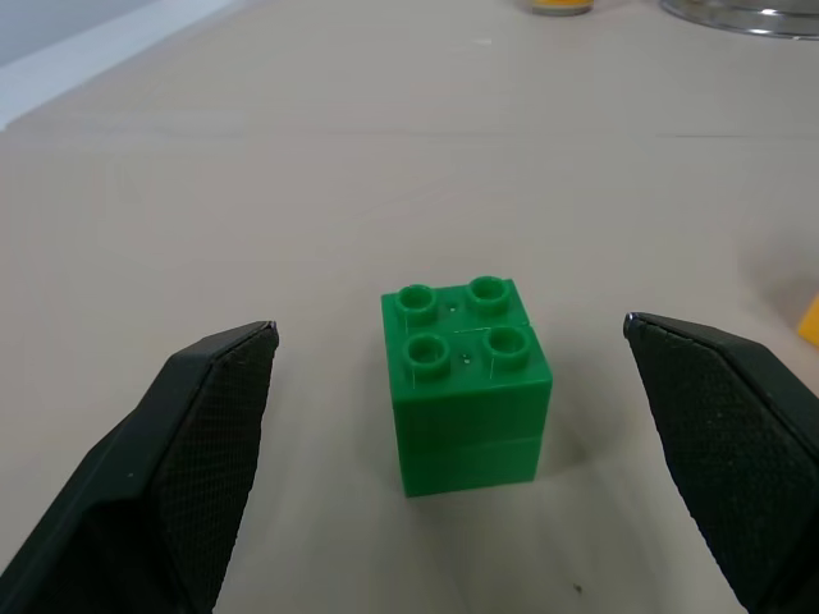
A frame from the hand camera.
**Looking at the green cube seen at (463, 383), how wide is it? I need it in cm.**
3.2 centimeters

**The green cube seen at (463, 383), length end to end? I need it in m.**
0.048 meters

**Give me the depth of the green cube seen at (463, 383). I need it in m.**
0.100 meters

